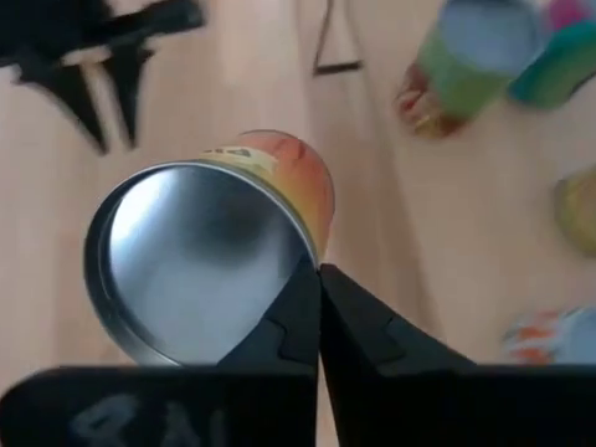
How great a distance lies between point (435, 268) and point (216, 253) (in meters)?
0.19

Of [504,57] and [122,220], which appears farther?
[504,57]

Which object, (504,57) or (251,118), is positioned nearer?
(504,57)

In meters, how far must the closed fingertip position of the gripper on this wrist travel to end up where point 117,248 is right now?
0.07

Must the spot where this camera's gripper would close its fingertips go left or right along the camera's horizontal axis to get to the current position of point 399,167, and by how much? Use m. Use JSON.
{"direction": "right", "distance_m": 0.069}

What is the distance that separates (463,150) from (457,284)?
10.2cm

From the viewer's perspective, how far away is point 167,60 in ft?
1.56

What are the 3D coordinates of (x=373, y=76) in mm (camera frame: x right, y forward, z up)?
(59, 320, 117)

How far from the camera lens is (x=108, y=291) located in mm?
127

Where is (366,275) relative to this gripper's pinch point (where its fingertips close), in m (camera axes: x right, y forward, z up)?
(0.066, 0.314, -0.036)

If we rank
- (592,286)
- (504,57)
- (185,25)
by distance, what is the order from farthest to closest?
(592,286)
(185,25)
(504,57)

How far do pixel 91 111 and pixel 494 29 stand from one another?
0.942 feet

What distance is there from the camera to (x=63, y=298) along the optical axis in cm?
38.8

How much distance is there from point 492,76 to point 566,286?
0.511ft

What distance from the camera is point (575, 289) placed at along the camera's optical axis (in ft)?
0.94

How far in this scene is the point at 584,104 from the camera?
0.33 m

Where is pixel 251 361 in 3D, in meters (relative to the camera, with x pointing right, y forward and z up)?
(-0.007, 0.060, -0.021)

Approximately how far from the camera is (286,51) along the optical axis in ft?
1.61

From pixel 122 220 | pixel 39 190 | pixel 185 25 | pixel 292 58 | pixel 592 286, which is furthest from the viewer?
pixel 292 58

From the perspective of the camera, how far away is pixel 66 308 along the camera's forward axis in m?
0.39

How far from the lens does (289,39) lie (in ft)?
1.63

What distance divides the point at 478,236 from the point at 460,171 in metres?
0.05

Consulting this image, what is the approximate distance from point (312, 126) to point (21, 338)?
1.228ft

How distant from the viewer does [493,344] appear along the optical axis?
269 millimetres

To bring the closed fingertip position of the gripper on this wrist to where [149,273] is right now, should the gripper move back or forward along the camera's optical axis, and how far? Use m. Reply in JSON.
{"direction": "forward", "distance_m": 0.022}

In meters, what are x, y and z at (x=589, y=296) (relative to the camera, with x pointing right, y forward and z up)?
(0.200, 0.284, -0.050)

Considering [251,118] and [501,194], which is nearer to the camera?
[501,194]
